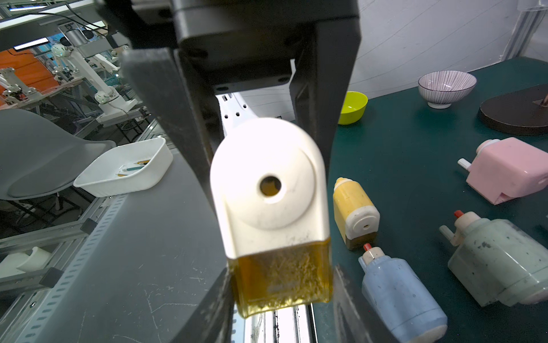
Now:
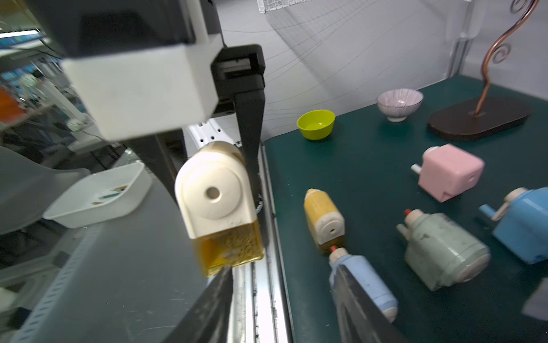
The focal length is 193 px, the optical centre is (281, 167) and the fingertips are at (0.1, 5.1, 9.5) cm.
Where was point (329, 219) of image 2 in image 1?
[364, 213]
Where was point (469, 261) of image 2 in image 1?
[546, 284]
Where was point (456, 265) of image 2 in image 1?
[528, 286]
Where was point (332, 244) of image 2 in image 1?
[364, 241]
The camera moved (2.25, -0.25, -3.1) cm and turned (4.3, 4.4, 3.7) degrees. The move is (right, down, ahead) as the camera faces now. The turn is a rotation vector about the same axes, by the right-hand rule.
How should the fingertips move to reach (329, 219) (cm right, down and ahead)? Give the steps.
Match in image 1: (364, 213)
Lens distortion: small
Without the rotation = (364, 213) rotated by (-4.3, -4.4, -3.7) degrees = (352, 222)
Parallax in x = 352 - 329 = 23 px
Pixels from centre = 352 - 281 = 71 px
Depth = (focal length × move right - pixels from centre × move ahead) / parallax = (193 × 2.25 - 71 × (-3.1)) / 23 = (434.25 - (-220.1)) / 23 = 654.35 / 23 = 28.4 cm
Right of the camera ≈ 7.2 cm
Down from the camera ≈ 7.1 cm
From the fingertips = (right, down, depth) - fingertips = (7.2, 7.1, 28.4) - (0.1, 5.1, 9.5) = (7.1, 2.0, 18.9) cm
Would the fingertips close on that exact spot? no
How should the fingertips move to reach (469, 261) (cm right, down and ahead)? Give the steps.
Match in image 1: (546, 284)
Lens distortion: small
Without the rotation = (546, 284) rotated by (-4.3, -4.4, -3.7) degrees = (524, 276)
Parallax in x = 524 - 469 = 55 px
Pixels from centre = 524 - 281 = 243 px
Depth = (focal length × move right - pixels from centre × move ahead) / parallax = (193 × 2.25 - 243 × (-3.1)) / 55 = (434.25 - (-753.3)) / 55 = 1187.55 / 55 = 21.6 cm
Right of the camera ≈ 21.1 cm
Down from the camera ≈ 10.0 cm
From the fingertips = (right, down, depth) - fingertips = (21.1, 10.0, 21.6) - (0.1, 5.1, 9.5) = (21.0, 4.9, 12.1) cm
Would the fingertips close on that exact spot? no
